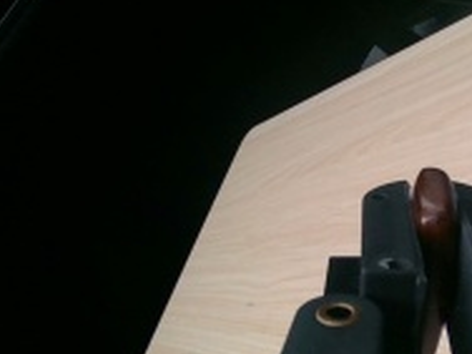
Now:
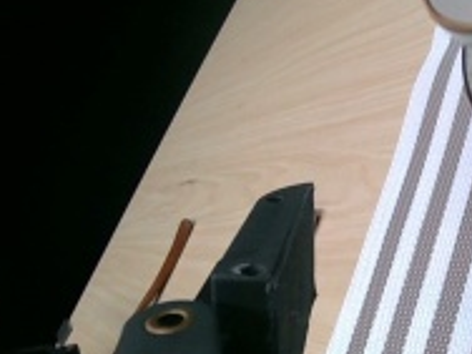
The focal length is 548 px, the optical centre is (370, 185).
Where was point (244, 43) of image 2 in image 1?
[250, 217]
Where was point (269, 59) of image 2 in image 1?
[279, 254]
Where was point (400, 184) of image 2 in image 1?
out of view
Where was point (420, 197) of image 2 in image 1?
out of view
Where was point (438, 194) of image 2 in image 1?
out of view
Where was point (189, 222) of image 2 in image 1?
out of view
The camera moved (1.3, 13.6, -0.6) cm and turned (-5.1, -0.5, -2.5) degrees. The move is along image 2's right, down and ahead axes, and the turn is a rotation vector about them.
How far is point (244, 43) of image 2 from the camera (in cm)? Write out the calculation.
In image 1: (250, 217)
Lens distortion: small
Without the rotation = (250, 217) rotated by (5.1, 0.5, 2.5) degrees = (255, 163)
Disparity in y = 163 - 43 = 120 px
Pixels from centre = 163 - 185 = -22 px
Depth = (focal length · move down - pixels from centre · move ahead) / disparity = (548 · 13.6 - (-22) · (-0.6)) / 120 = (7452.8 - 13.2) / 120 = 7439.6 / 120 = 62.0 cm
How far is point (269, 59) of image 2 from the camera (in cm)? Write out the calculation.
In image 1: (279, 254)
Lens distortion: small
Without the rotation = (279, 254) rotated by (5.1, 0.5, 2.5) degrees = (283, 201)
Disparity in y = 201 - 59 = 142 px
Pixels from centre = 201 - 185 = 16 px
Depth = (focal length · move down - pixels from centre · move ahead) / disparity = (548 · 13.6 - 16 · (-0.6)) / 142 = (7452.8 - (-9.6)) / 142 = 7462.4 / 142 = 52.6 cm
